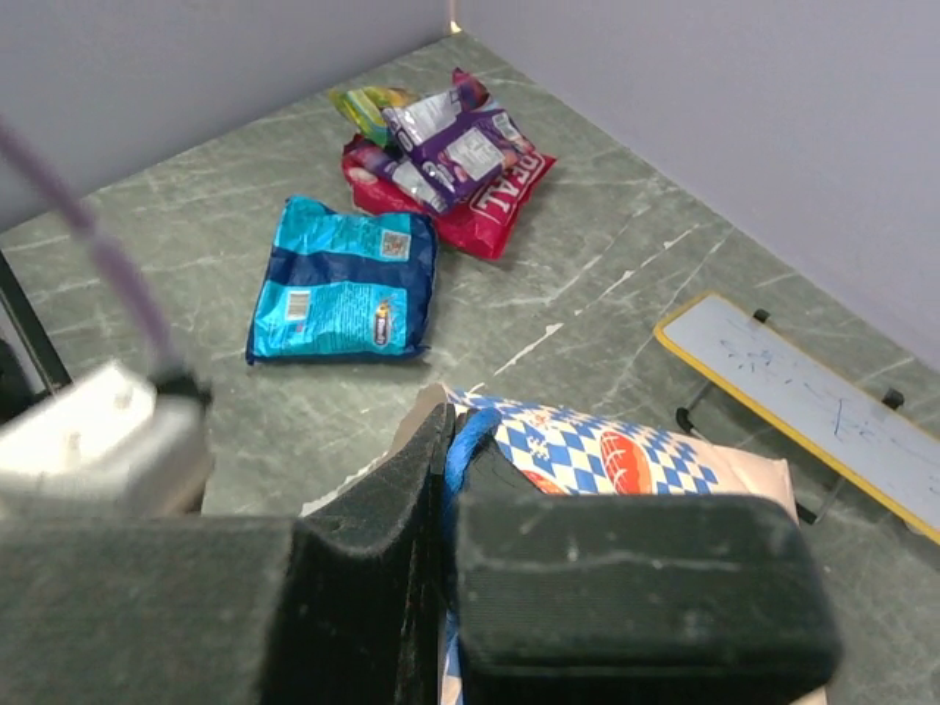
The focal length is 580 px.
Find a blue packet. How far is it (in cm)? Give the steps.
Pixel: (347, 285)
Edge pixels: (265, 278), (429, 298)
Apparent size = √((429 − 265)² + (298 − 278)²) = 165 px
Physical size ≈ 16.4 cm
Distance = focal length × physical size / apparent size = 580 × 16.4 / 165 = 57.6 cm
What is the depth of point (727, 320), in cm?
55.7
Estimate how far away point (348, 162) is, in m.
0.680
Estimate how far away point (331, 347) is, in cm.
55.9
